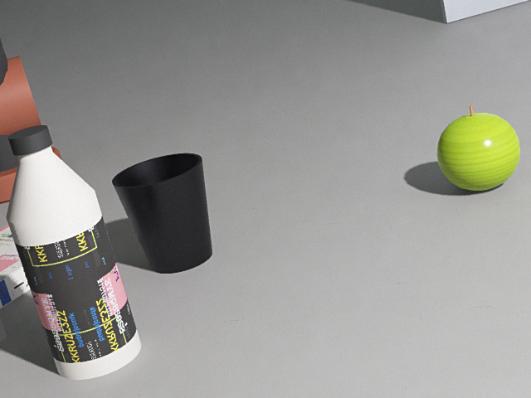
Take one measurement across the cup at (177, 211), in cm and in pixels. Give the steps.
Real size ~ 7.1 cm
Edges: (133, 226), (206, 202)
Apparent size = sqrt((206 - 133)**2 + (226 - 202)**2) = 77 px
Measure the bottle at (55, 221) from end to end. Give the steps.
Real size ~ 19.7 cm
Edges: (25, 129), (106, 373)
Apparent size = sqrt((106 - 25)**2 + (373 - 129)**2) = 257 px
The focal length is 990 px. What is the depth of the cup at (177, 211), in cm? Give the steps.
Depth = focal length * real size / apparent size = 990 * 7.1 / 77 = 91.3 cm
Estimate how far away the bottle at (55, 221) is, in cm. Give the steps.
Depth = focal length * real size / apparent size = 990 * 19.7 / 257 = 75.9 cm
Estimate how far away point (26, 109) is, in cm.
126.5
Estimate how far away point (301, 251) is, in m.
0.906
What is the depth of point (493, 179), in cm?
91.7
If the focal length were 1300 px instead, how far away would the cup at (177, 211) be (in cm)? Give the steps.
Depth = focal length * real size / apparent size = 1300 * 7.1 / 77 = 119.9 cm
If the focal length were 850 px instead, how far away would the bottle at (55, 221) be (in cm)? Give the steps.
Depth = focal length * real size / apparent size = 850 * 19.7 / 257 = 65.2 cm
